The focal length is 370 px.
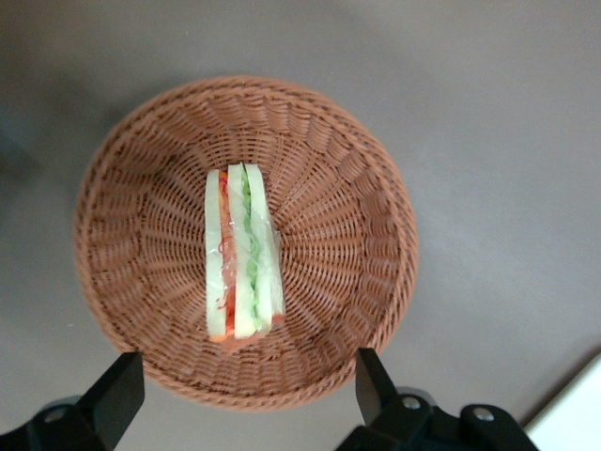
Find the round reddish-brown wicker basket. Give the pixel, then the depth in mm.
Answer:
(247,242), 272 mm

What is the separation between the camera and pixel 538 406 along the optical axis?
0.39m

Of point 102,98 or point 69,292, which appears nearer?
point 102,98

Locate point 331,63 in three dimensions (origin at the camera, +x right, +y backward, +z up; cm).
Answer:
(2.5, -32.5, 15.0)

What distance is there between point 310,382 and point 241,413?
0.11m

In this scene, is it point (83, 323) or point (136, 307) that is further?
point (83, 323)

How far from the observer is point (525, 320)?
37.3cm

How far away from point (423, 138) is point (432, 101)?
3.3 cm

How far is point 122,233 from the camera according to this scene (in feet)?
1.11

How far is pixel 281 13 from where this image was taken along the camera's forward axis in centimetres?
31.8

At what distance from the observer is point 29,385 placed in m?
0.39

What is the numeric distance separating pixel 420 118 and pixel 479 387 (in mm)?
289

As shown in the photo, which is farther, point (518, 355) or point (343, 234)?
point (518, 355)

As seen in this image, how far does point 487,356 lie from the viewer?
382 millimetres

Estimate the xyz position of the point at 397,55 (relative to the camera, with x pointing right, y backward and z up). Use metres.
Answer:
(0.084, -0.324, 0.156)

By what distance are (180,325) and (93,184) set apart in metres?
0.16

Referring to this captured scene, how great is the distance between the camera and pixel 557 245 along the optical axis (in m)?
0.36

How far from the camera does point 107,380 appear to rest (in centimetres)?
12.0
